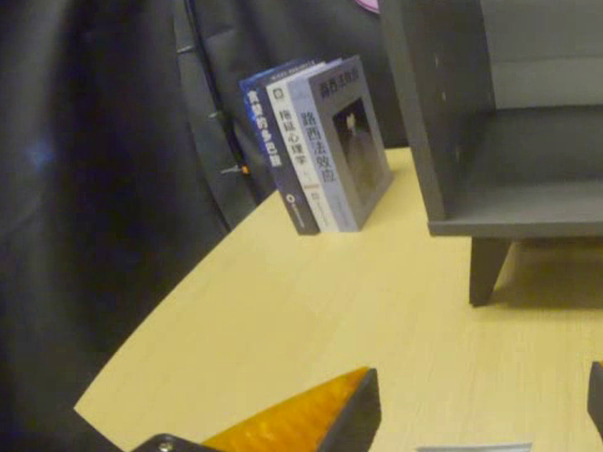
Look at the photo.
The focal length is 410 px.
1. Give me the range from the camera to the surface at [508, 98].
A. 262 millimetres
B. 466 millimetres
B
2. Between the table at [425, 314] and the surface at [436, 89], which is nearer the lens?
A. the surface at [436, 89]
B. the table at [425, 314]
A
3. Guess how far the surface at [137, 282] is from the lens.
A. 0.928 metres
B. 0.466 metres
A
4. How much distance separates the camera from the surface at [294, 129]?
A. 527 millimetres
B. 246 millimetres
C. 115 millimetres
A
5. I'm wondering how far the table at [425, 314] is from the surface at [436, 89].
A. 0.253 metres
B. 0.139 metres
A
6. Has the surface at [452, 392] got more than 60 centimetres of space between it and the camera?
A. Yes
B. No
B
